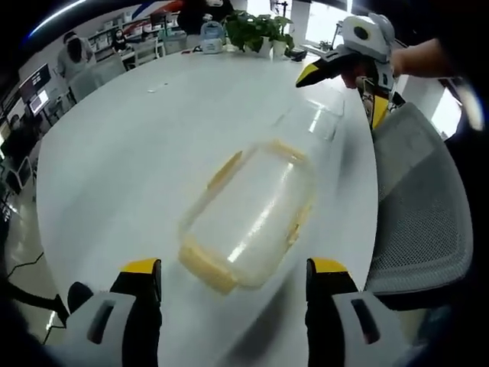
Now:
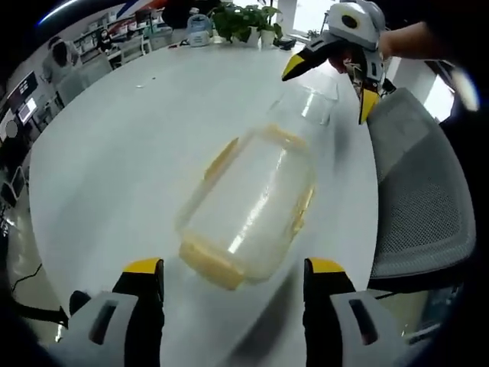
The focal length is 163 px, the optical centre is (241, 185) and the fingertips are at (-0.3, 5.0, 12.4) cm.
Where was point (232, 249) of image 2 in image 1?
[231, 258]
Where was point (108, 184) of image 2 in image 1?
[115, 185]
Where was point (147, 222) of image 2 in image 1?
[151, 225]
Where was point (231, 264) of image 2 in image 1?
[228, 272]
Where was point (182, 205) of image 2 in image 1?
[185, 211]
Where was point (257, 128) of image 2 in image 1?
[261, 142]
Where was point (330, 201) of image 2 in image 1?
[328, 216]
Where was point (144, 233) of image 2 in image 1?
[147, 234]
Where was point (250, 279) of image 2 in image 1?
[244, 286]
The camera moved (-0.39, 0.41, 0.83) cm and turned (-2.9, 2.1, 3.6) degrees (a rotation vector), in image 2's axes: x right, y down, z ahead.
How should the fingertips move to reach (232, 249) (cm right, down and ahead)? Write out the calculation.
In image 1: (231, 258)
Lens distortion: small
With the camera's turn undone = (231, 258) rotated by (2.9, -2.1, -3.6) degrees = (230, 249)
Shift in x = 230 - 232 = -2 px, too small to triangulate
Depth: about 14.8 cm
Right of the camera: about -0.9 cm
Down from the camera: about 6.2 cm
Offset = (right, down, depth) - fingertips = (-0.9, 6.2, 14.8) - (-0.3, 5.0, 12.4) = (-0.6, 1.2, 2.4) cm
Between the fingers? no
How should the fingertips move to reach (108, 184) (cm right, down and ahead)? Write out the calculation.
In image 1: (115, 185)
Lens distortion: too large to triangulate
Depth: about 17.5 cm
Right of the camera: about -19.0 cm
Down from the camera: about -0.1 cm
Offset = (right, down, depth) - fingertips = (-19.0, -0.1, 17.5) - (-0.3, 5.0, 12.4) = (-18.7, -5.1, 5.1) cm
Between the fingers? no
